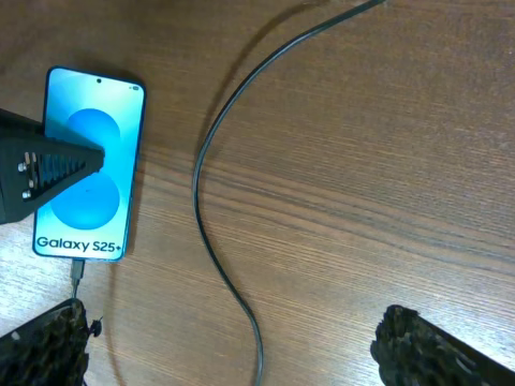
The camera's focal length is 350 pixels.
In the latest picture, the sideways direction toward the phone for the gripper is left.
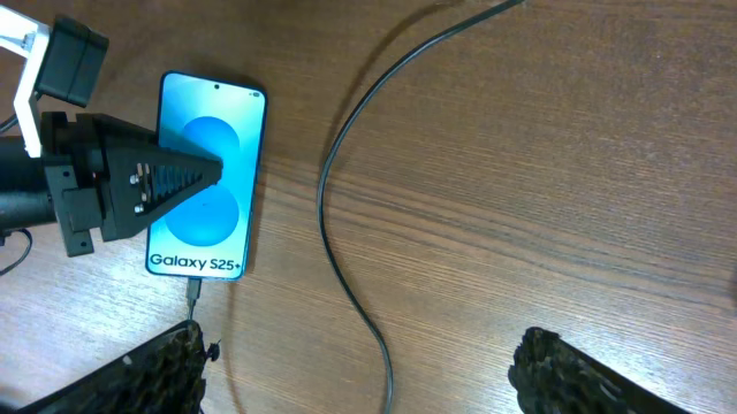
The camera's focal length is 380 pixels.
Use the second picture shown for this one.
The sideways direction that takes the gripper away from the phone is right.
